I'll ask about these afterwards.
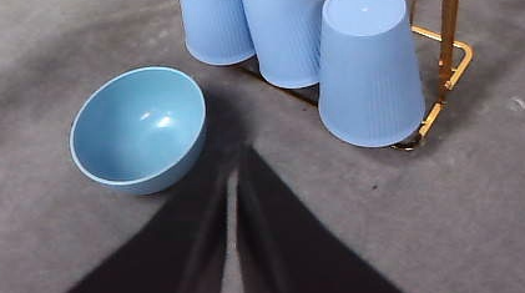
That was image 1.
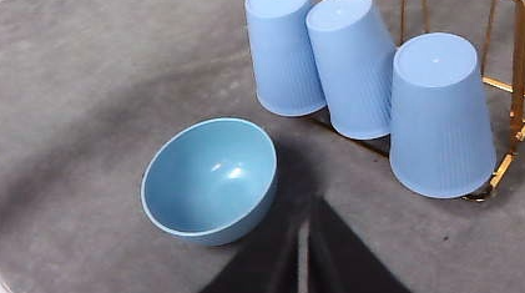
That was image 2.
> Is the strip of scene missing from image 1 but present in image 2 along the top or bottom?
top
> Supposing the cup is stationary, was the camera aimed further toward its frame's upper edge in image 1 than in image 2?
no
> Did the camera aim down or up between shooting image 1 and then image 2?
up
